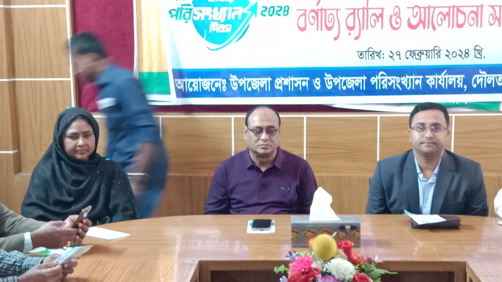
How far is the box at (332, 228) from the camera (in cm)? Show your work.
Edges: (291, 231), (360, 231)
True span ≈ 24.7 cm
Span in pixels = 360 - 291 = 69 px
Focal length ≈ 790 px
Depth = focal length × true span / span in pixels = 790 × 24.7 / 69 = 282.8 cm
